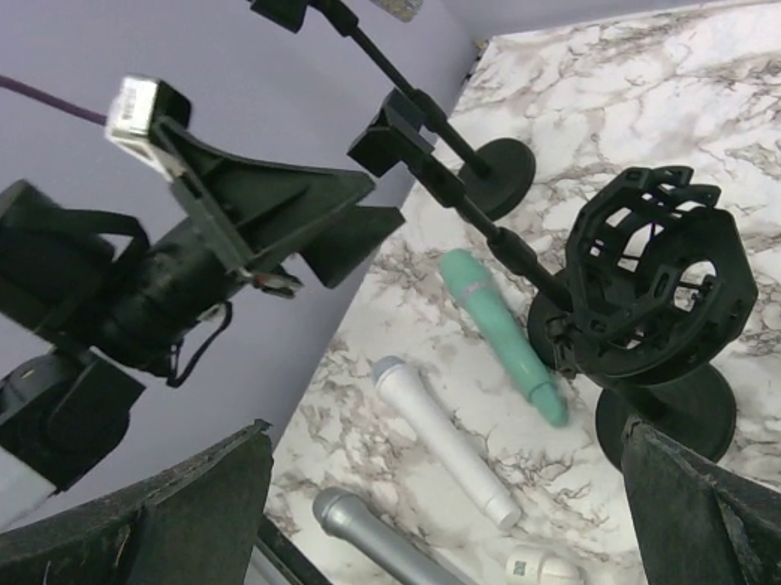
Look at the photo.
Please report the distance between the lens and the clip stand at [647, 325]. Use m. 0.256 meters
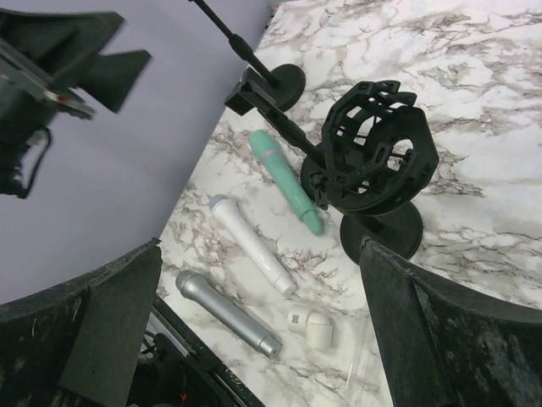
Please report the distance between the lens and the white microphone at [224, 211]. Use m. 0.581 meters
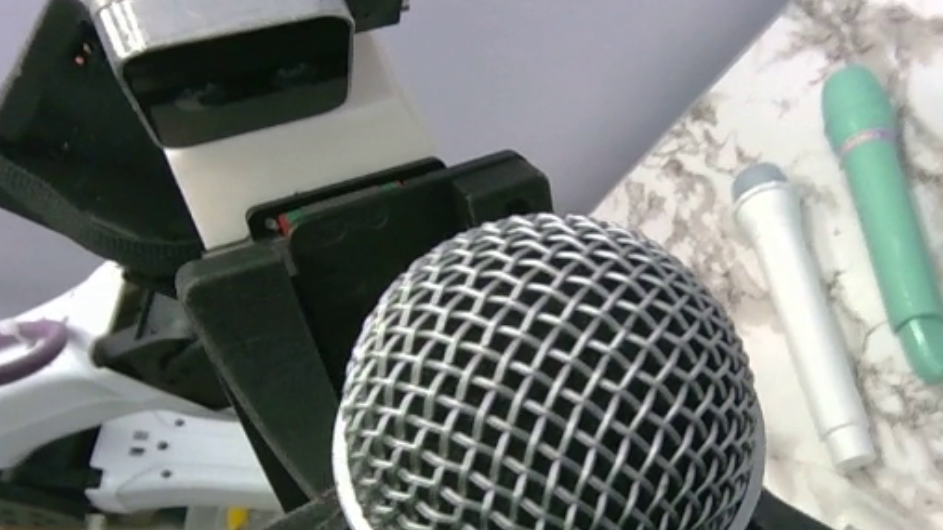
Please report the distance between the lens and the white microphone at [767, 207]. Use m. 0.512 meters
